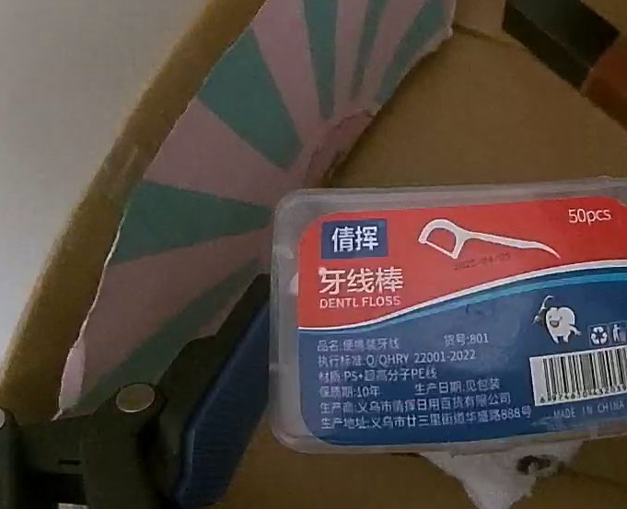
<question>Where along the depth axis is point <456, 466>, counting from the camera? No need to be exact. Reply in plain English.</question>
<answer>That's 161 mm.</answer>
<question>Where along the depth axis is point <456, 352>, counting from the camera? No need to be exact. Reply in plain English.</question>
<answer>That's 96 mm.</answer>
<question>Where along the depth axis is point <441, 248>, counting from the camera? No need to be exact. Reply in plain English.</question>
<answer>That's 102 mm.</answer>
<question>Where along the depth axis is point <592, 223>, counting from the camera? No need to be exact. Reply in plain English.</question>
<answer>That's 97 mm.</answer>
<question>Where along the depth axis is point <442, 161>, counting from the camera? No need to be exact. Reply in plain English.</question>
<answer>That's 204 mm.</answer>
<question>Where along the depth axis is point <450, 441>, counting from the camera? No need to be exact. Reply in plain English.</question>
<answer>That's 93 mm.</answer>
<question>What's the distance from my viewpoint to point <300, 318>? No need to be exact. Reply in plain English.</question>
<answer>Somewhere near 105 mm.</answer>
